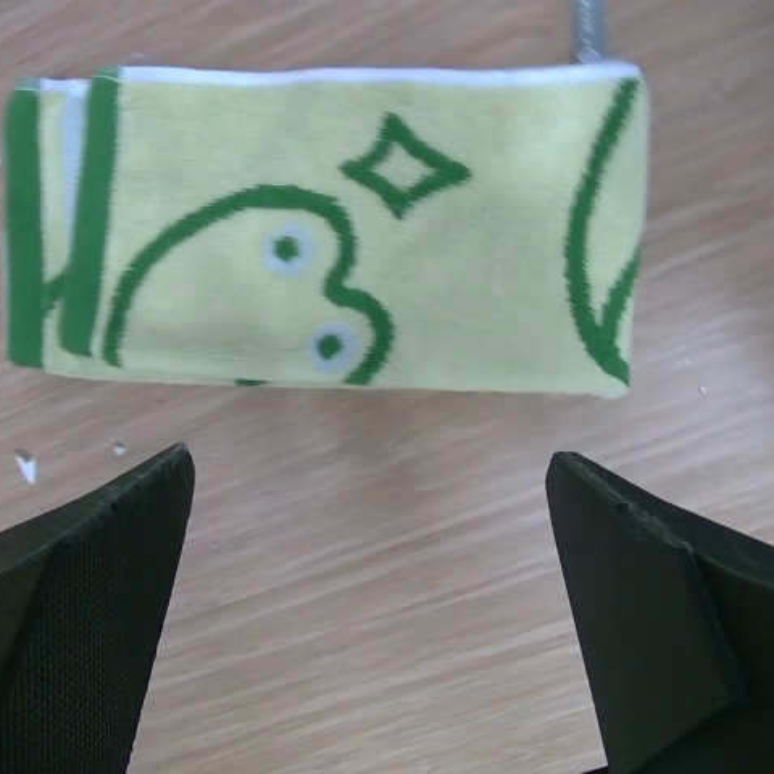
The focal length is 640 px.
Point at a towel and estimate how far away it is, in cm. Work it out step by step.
Pixel: (426, 229)
Edges: (8, 228), (640, 228)
Apparent size = 640 - 8 = 632 px
Actual size ≈ 25.6 cm
Distance from the camera = focal length * actual size / apparent size = 640 * 25.6 / 632 = 25.9 cm
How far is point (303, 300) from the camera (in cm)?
25.3
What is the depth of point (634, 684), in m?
0.10
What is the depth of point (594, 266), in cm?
23.7
